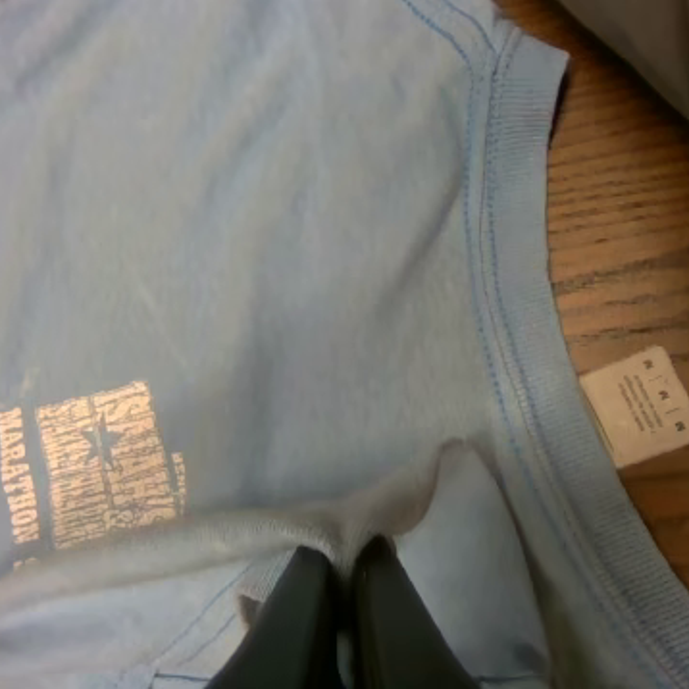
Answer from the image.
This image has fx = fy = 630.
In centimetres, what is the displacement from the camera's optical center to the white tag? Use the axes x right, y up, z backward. (8.1, -2.2, -16.3)
